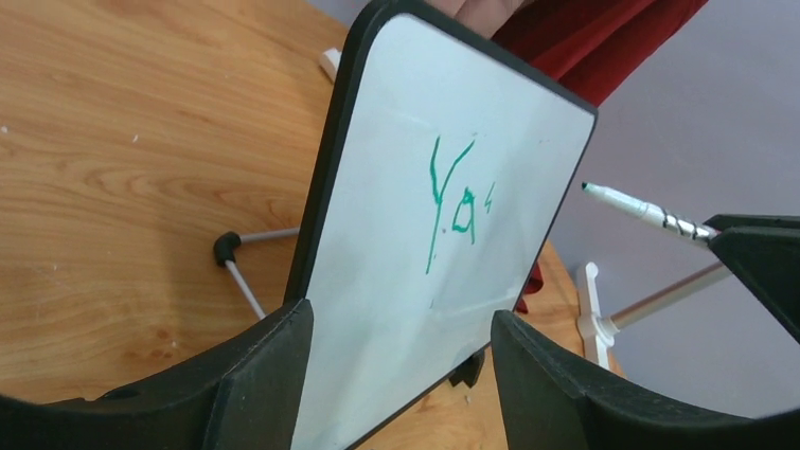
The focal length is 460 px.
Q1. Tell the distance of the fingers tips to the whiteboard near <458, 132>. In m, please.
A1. Approximately 0.080 meters

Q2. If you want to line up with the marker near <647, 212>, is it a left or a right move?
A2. Right

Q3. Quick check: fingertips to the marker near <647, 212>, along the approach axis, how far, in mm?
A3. Approximately 72 millimeters

